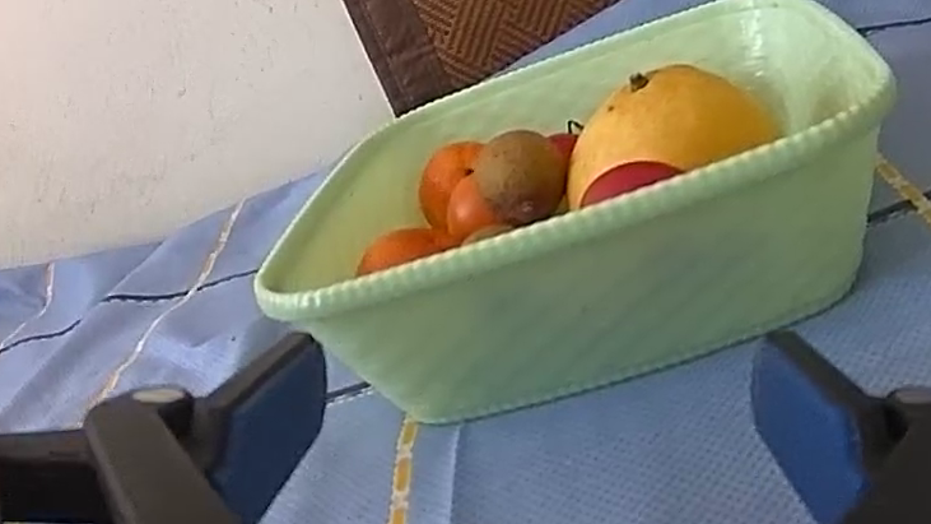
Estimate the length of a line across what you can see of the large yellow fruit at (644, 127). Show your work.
Real size ≈ 5.1 cm
Edges: (573, 151), (750, 94)
Size in the image = √((750 − 573)² + (151 − 94)²) = 186 px
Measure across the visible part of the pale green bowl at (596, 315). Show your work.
Real size ≈ 14.9 cm
Edges: (289, 324), (890, 113)
Size in the image = √((890 − 289)² + (324 − 113)²) = 637 px
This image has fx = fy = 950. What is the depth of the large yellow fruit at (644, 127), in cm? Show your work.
Depth = focal length × real size / size in the image = 950 × 5.1 / 186 = 26.0 cm
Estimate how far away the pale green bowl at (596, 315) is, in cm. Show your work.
Depth = focal length × real size / size in the image = 950 × 14.9 / 637 = 22.2 cm
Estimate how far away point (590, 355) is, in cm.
22.7
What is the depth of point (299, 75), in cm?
53.9
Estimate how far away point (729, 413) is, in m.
0.205
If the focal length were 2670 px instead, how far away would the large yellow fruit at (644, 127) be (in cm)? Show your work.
Depth = focal length × real size / size in the image = 2670 × 5.1 / 186 = 73.2 cm
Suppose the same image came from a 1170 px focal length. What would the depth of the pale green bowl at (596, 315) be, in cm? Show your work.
Depth = focal length × real size / size in the image = 1170 × 14.9 / 637 = 27.4 cm
